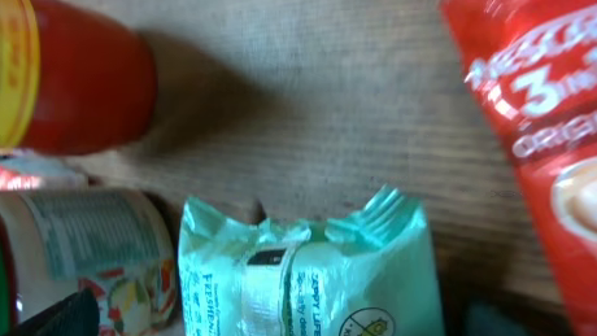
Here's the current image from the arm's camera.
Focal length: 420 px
Input: How far left/right must the TCP travel to sit in line with the green packet, in inches? Reply in plain English.
Output: Maybe 0.3 inches right.
Input: Gripper-to-red sachet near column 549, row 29 alignment offset, please. (in inches) Reply in plain English.
Output: The move is 2.1 inches right and 2.4 inches up.
Input: Please estimate how far the red sachet lies ahead of the gripper tips along its pointing axis. (in inches) Reply in plain English.
Output: The red sachet is 0.6 inches ahead.
